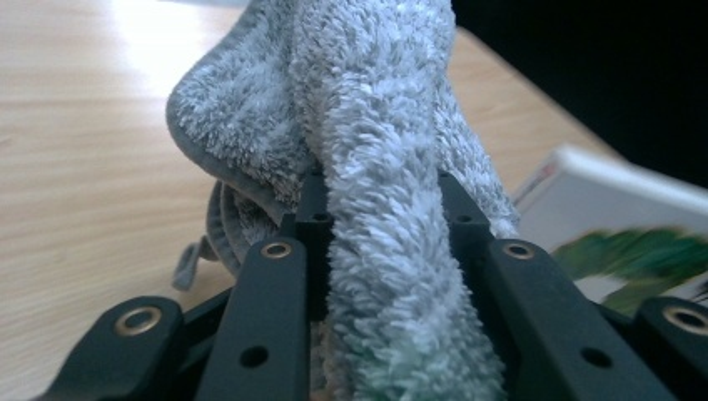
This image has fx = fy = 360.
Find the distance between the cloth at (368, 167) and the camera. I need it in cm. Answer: 7.6
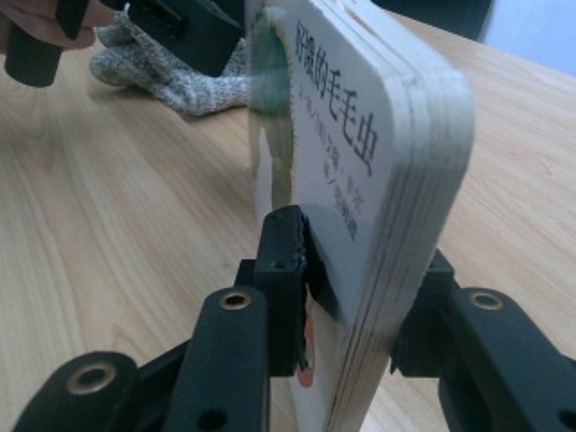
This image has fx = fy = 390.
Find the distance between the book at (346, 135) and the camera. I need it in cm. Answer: 6.1
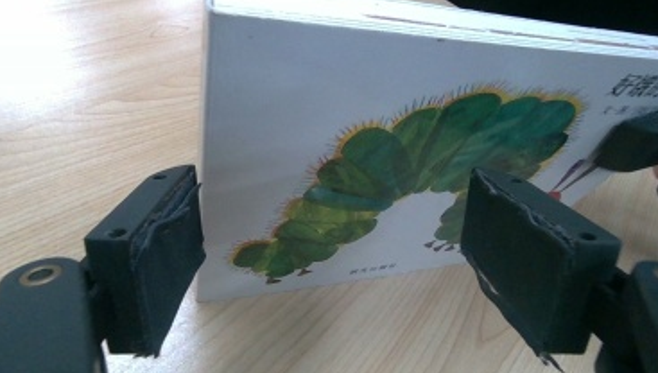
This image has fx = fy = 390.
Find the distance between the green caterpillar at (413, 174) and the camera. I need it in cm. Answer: 13.5
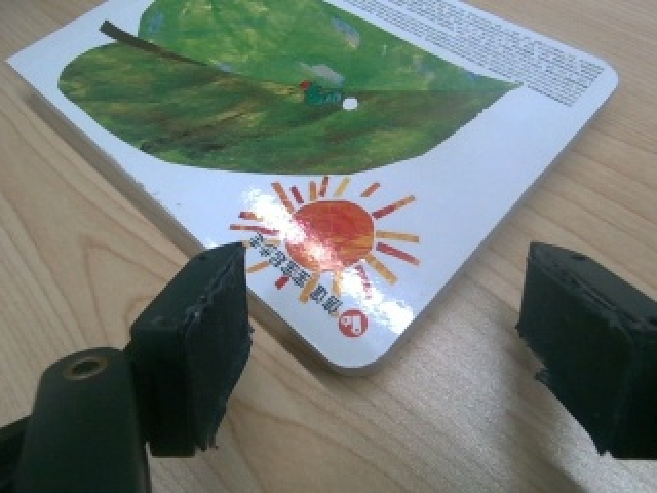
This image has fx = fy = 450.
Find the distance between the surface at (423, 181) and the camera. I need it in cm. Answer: 12.3
